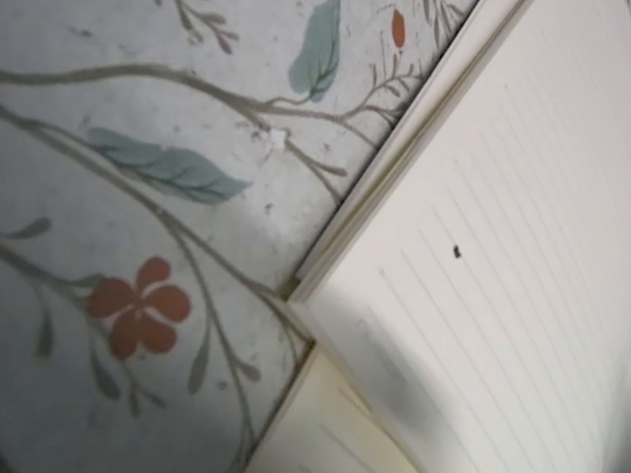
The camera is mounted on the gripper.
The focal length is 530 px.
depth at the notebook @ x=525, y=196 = 0.165 metres
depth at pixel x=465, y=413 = 0.133 metres
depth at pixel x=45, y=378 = 0.080 metres
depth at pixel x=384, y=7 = 0.135 metres
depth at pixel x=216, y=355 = 0.099 metres
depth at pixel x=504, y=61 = 0.165 metres
